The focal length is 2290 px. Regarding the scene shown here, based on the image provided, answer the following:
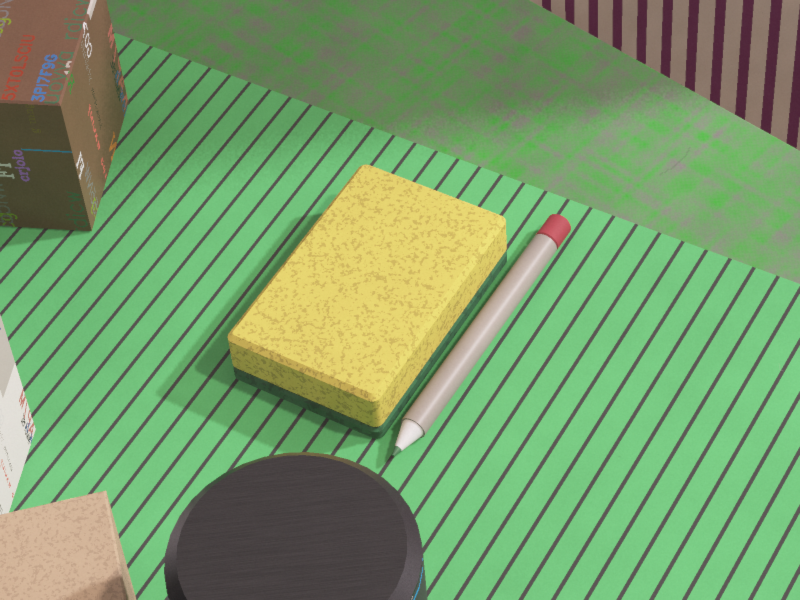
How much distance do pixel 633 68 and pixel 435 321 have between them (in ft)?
0.55

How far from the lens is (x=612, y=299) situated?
2.775 ft

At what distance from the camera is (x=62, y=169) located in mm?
857

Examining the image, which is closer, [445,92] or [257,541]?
[257,541]

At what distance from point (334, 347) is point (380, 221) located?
0.200 ft

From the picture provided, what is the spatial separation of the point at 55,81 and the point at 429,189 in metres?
0.14

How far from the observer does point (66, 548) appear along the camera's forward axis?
709mm

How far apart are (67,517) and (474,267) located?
19.1 centimetres

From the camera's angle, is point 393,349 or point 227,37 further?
point 227,37

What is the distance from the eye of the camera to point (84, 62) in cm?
85.8

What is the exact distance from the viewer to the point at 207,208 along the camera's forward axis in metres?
0.89

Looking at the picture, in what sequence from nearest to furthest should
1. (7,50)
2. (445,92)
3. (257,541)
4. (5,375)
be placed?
(257,541) < (5,375) < (7,50) < (445,92)

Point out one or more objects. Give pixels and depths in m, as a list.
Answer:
- sponge [369,300]: 0.820 m

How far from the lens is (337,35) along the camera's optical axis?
0.95 metres

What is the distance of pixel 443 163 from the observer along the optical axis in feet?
2.94

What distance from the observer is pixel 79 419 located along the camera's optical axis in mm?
825

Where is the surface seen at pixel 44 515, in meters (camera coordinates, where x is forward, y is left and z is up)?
(0.717, 0.111, -0.067)

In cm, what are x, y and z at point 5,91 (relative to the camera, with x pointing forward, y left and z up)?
(83.6, 14.4, 7.6)
